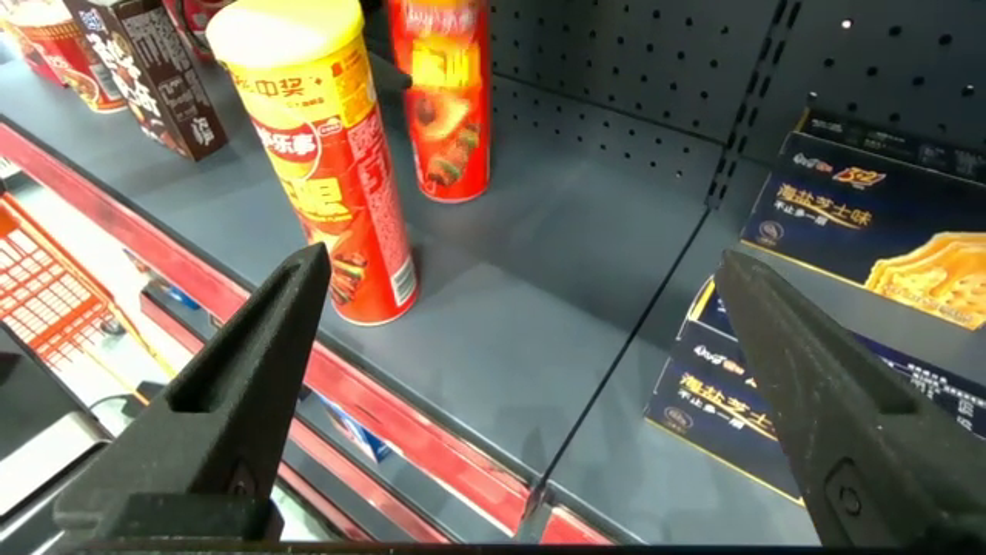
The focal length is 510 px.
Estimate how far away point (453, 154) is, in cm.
42.8
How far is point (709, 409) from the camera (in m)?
0.285
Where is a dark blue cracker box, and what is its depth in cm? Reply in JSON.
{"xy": [706, 406], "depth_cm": 28.4}
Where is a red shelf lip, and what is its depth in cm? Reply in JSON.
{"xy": [436, 452], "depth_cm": 33.8}
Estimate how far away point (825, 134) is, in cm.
35.8
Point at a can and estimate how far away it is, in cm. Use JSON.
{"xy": [439, 28], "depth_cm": 35.3}
